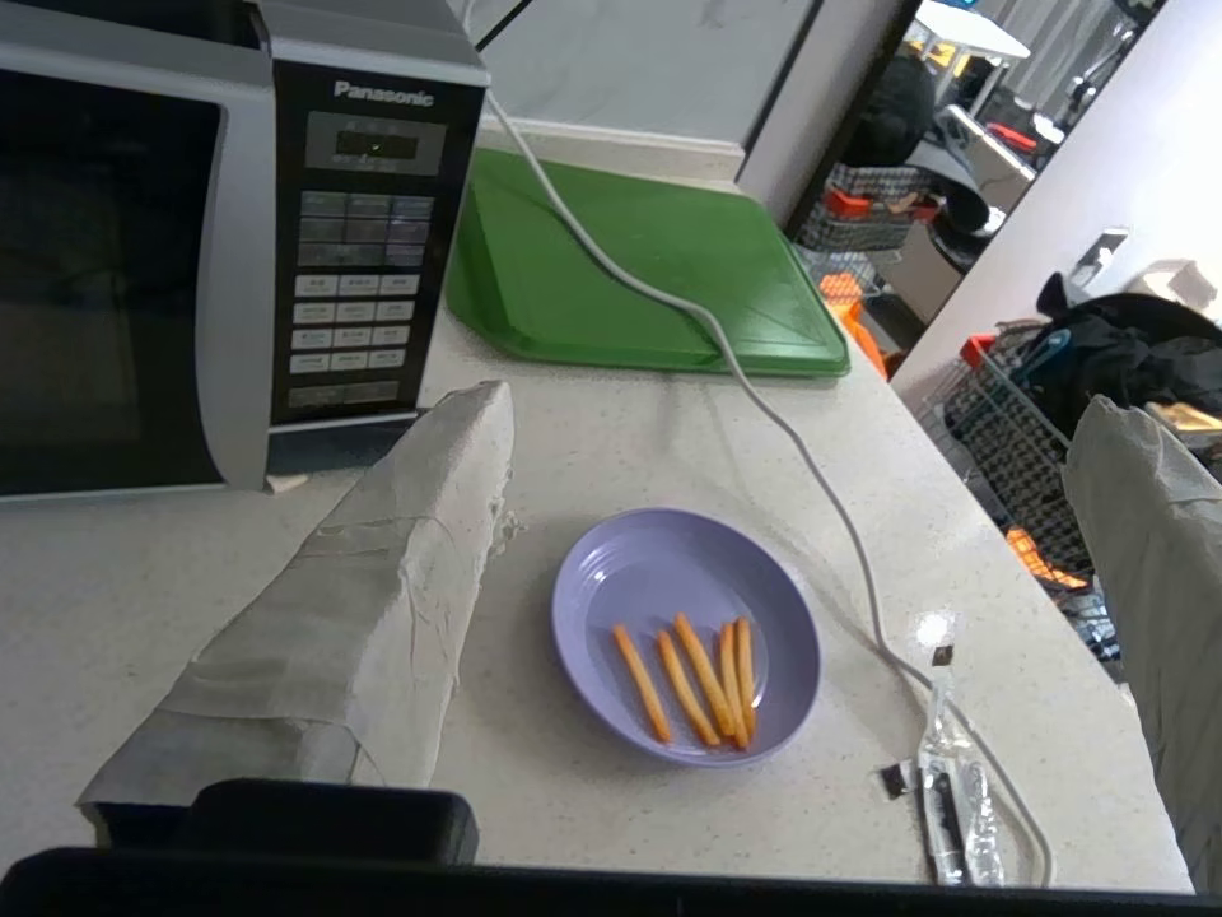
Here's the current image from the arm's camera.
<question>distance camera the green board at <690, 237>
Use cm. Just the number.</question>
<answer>87.3</answer>
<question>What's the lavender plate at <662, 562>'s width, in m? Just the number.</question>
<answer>0.194</answer>
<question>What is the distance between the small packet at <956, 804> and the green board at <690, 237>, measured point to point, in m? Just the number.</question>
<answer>0.596</answer>
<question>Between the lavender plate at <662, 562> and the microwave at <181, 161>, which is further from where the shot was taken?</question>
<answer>lavender plate</answer>
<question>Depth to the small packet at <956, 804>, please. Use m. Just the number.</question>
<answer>0.580</answer>
